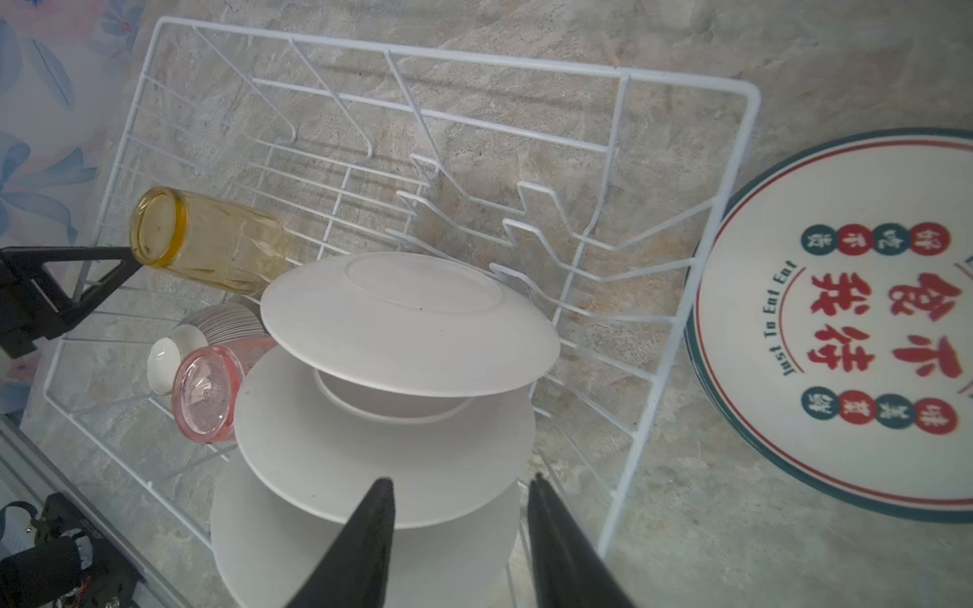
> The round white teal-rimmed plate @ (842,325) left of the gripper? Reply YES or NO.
NO
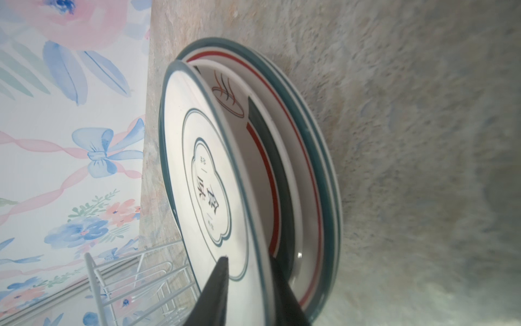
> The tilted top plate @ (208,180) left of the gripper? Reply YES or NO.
YES
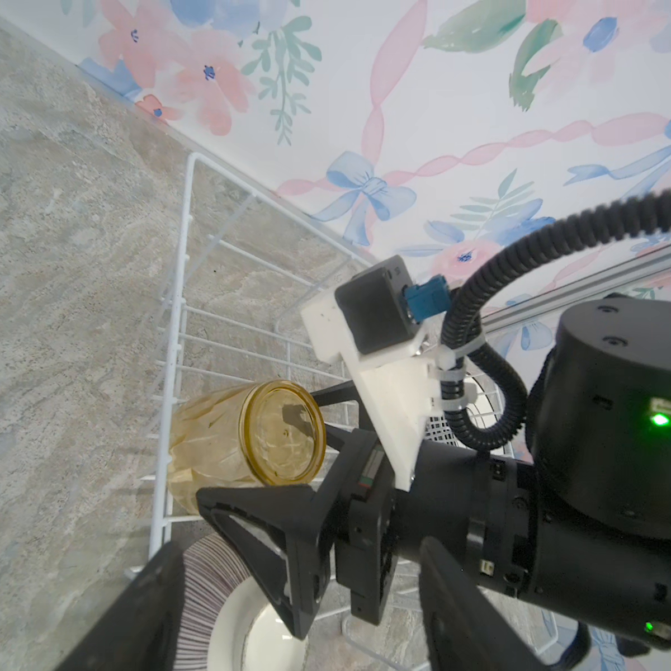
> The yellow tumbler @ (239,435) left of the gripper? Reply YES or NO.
YES
